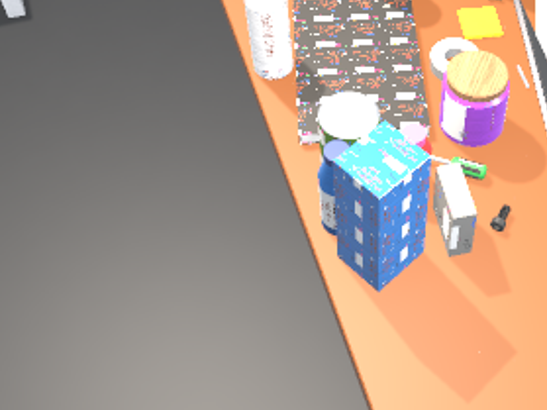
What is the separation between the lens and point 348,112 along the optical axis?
1.143 meters

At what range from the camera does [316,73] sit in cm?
130.2

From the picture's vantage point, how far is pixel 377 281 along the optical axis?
3.642 ft

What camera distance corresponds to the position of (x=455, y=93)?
1.165 meters

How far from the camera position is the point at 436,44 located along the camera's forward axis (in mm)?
1318

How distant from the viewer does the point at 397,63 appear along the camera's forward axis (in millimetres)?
1301

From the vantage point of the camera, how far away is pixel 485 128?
1197 mm
